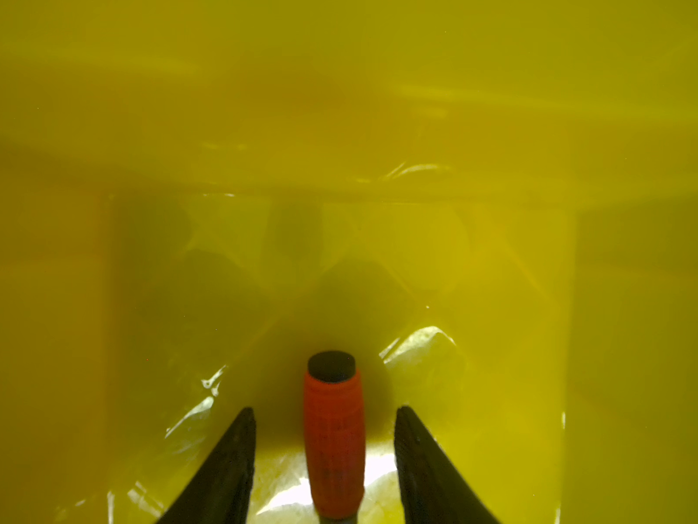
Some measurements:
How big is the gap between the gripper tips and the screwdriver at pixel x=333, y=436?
0.4 inches
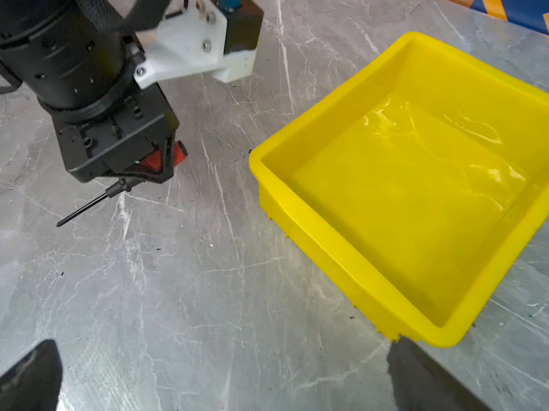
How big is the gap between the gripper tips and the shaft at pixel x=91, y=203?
11.5 inches
